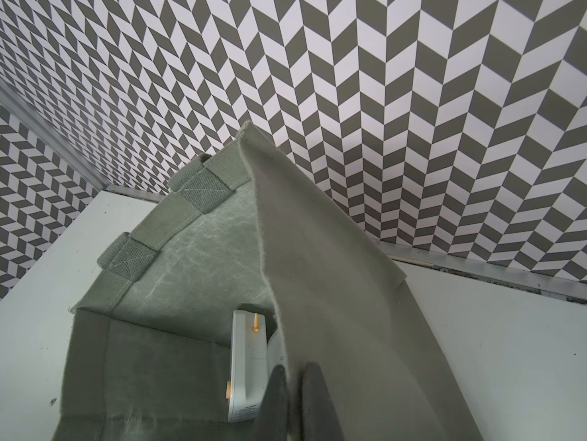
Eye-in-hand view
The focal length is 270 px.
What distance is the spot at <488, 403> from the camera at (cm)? 31
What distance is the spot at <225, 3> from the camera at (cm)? 25
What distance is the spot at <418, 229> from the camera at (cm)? 39
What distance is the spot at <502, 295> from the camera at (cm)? 37
